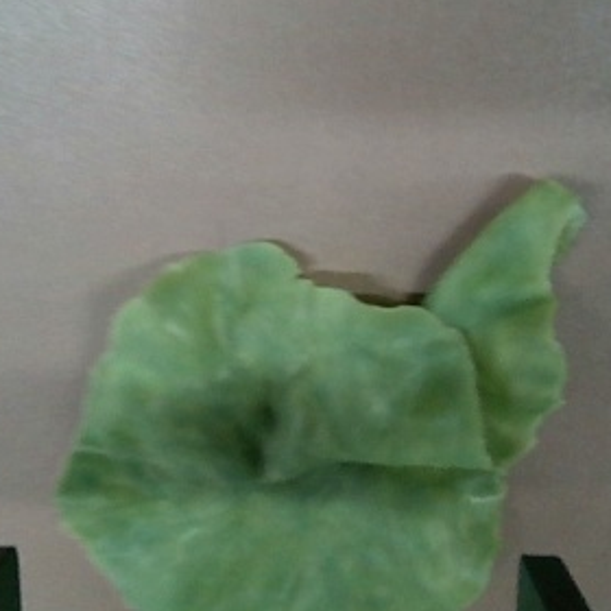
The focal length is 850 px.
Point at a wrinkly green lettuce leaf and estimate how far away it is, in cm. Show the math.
Pixel: (284, 483)
Opposite edges: (62, 508), (549, 408)
Size in the image = sqrt((549 - 62)^2 + (508 - 408)^2) = 497 px
True size ≈ 12.2 cm
Distance from the camera = focal length * true size / size in the image = 850 * 12.2 / 497 = 20.9 cm
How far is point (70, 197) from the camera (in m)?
0.19
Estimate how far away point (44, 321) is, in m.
0.20
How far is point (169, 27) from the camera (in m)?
0.18
